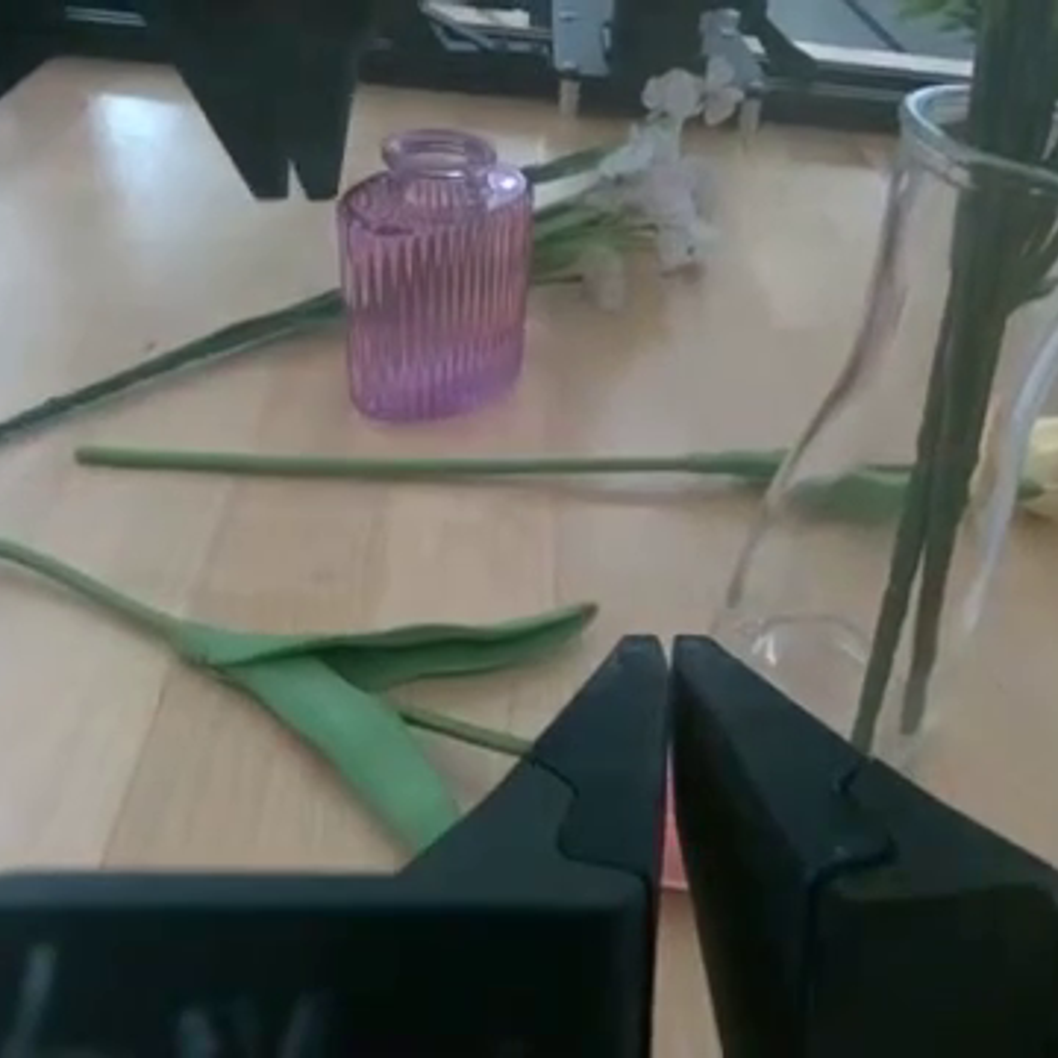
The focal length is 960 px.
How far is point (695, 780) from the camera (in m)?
0.09
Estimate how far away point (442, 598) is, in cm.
25.4
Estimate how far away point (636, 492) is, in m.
0.30
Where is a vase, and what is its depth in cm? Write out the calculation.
Position in the image: (436, 216)
Edges: (434, 130), (434, 415)
Apparent span = 415 - 130 = 285 px
Actual span ~ 8.6 cm
Depth = focal length * actual span / apparent span = 960 * 8.6 / 285 = 29.0 cm
